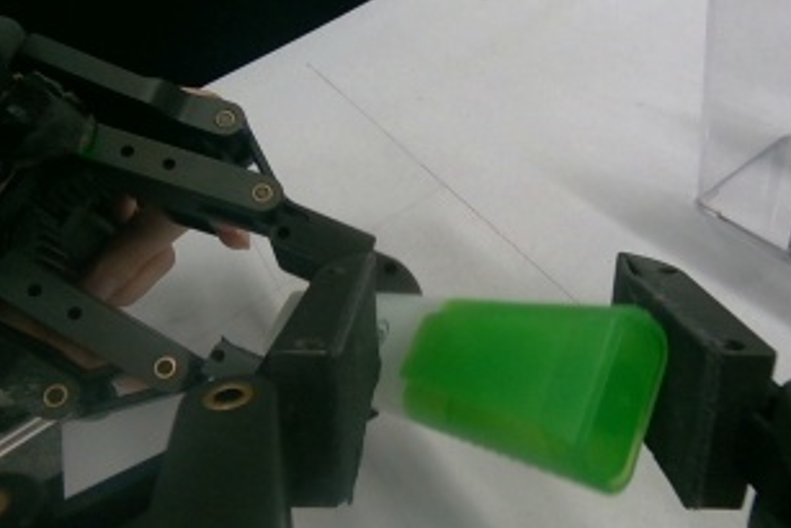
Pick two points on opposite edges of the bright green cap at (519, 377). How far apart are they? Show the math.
Actual size ≈ 2.2 cm
Edge pixels: (515, 457), (523, 303)
Size in pixels = √((523 − 515)² + (457 − 303)²) = 154 px
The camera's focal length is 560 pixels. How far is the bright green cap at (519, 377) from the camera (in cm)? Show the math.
Depth = focal length × actual size ÷ size in pixels = 560 × 2.2 ÷ 154 = 8.0 cm
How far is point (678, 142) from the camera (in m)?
0.248
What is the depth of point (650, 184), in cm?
23.6
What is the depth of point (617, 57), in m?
0.305
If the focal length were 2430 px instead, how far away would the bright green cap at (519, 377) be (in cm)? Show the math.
Depth = focal length × actual size ÷ size in pixels = 2430 × 2.2 ÷ 154 = 34.7 cm
